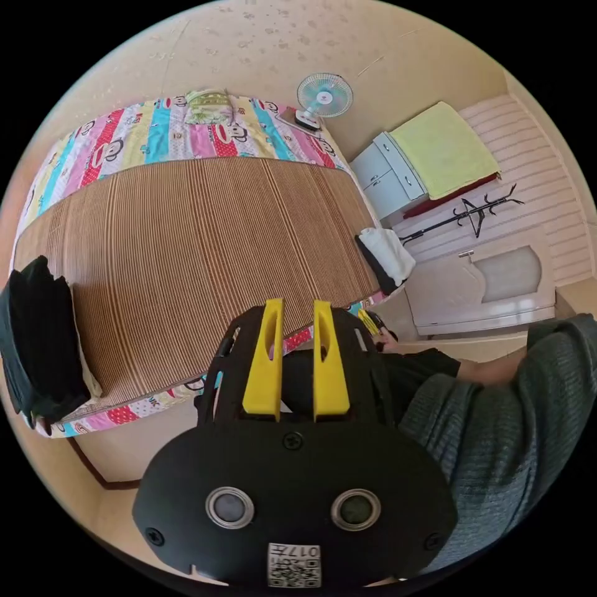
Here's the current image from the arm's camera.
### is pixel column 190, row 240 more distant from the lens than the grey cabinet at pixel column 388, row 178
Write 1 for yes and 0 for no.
0

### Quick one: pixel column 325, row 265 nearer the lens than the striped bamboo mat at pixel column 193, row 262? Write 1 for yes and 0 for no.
0

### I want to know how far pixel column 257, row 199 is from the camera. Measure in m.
Depth: 0.551 m.

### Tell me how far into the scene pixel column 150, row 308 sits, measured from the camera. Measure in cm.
Roughly 35.0 cm.

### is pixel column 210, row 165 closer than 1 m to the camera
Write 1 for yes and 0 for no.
1

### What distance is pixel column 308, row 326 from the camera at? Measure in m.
The camera is 0.577 m from pixel column 308, row 326.

